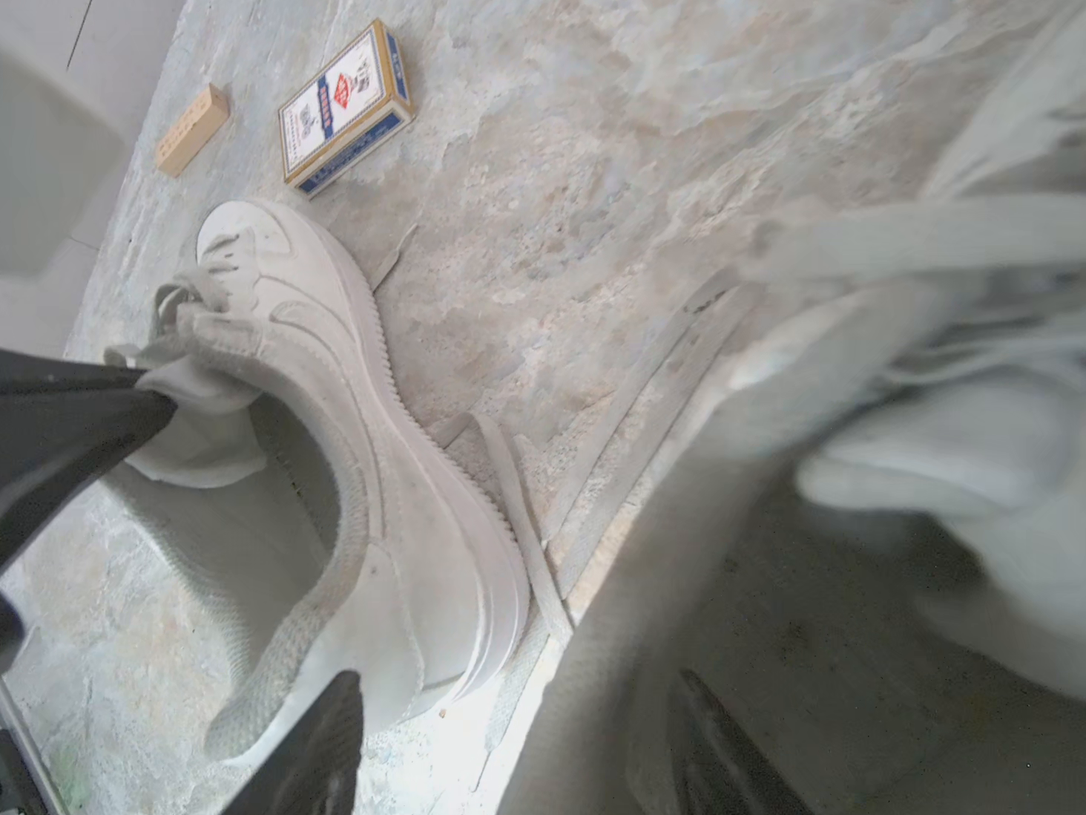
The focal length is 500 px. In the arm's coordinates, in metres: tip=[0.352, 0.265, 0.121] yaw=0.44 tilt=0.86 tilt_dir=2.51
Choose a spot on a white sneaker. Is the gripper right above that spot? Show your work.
White sneaker: at (343, 553)
Going straight down, the gripper lands at: (650, 627)
Offset right in the picture ≈ -0.073 m
Offset up in the picture ≈ 0.023 m
Picture right, in the arm's axes = (cos(yaw), sin(yaw)) = (cos(0.44), sin(0.44)) = (0.905, 0.426)
Picture up, in the arm's axes = (-sin(yaw), cos(yaw)) = (-0.426, 0.905)
Move = offset right · picture right + offset up · picture up = -0.073 · (0.905, 0.426) + 0.023 · (-0.426, 0.905) = (-0.076, -0.010) m
Target = tip + move = (0.352, 0.265) + (-0.076, -0.010) = (0.276, 0.255) m
Distance to move = √((-0.076)² + (-0.010)²) = 0.077 m
Lined up (within 0.02 m)? 0.077 ≥ 0.02, so no
